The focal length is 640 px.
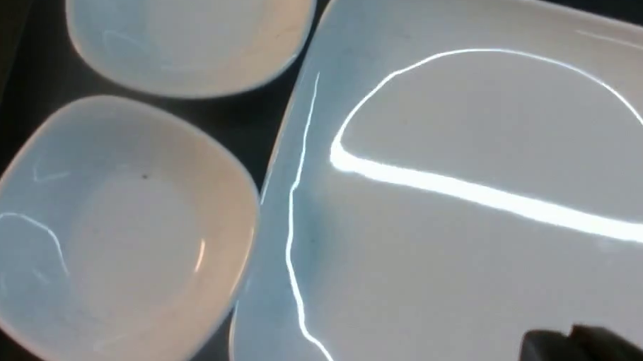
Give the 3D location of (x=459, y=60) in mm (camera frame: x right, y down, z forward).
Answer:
(75, -65, 350)

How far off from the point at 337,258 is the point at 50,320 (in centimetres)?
14.2

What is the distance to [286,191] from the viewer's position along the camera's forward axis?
0.335 metres

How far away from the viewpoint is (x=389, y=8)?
343mm

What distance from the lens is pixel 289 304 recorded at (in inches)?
12.81

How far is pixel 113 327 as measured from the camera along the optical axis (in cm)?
31.8

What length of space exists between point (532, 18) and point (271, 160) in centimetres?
15.7

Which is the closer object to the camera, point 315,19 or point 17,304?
point 17,304

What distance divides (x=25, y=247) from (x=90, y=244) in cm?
3.0

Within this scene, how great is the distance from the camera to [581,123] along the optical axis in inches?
13.47

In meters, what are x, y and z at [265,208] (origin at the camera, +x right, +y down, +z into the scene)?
(-0.029, 0.014, 0.335)

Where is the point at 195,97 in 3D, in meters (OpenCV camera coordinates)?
(-0.063, -0.041, 0.323)

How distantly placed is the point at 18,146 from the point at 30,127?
1.3 centimetres

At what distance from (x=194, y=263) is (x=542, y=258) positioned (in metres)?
0.179

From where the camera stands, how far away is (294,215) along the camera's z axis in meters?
0.334

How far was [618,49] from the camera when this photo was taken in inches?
13.42

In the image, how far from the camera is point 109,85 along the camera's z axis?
35.1cm

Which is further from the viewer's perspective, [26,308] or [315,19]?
[315,19]

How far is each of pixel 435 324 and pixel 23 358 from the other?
8.19 inches

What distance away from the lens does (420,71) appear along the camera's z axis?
0.350 m
